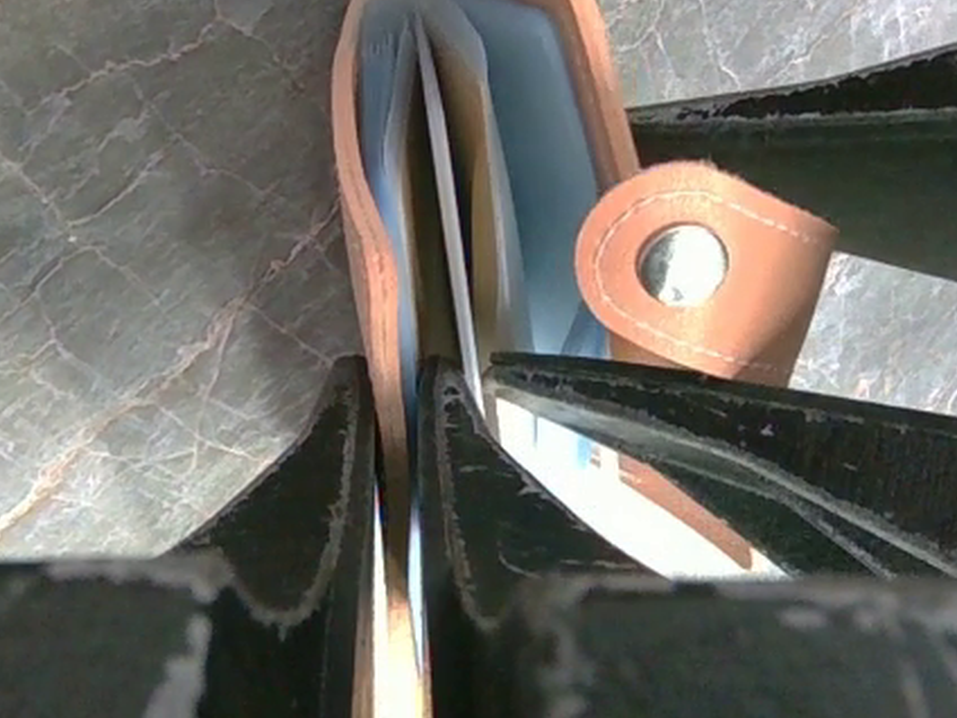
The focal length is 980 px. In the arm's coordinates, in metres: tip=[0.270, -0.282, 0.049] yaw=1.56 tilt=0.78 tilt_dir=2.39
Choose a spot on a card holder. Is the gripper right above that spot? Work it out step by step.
Card holder: pixel (513, 229)
Spot straight below the gripper: (281, 296)
Offset right in the image ≈ 0.008 m
Offset up in the image ≈ 0.026 m
Image right, in the arm's axes = (cos(yaw), sin(yaw)) = (cos(1.56), sin(1.56)) = (0.011, 1.000)
Image up, in the arm's axes = (-sin(yaw), cos(yaw)) = (-1.000, 0.011)
Move = offset right × image right + offset up × image up = 0.008 × (0.011, 1.000) + 0.026 × (-1.000, 0.011) = (-0.026, 0.008) m
Target = tip + move = (0.270, -0.282) + (-0.026, 0.008) = (0.244, -0.274) m
Length of the move = √((-0.026)² + 0.008²) = 0.027 m
Lined up (within 0.02 m)? 0.027 ≥ 0.02, so no
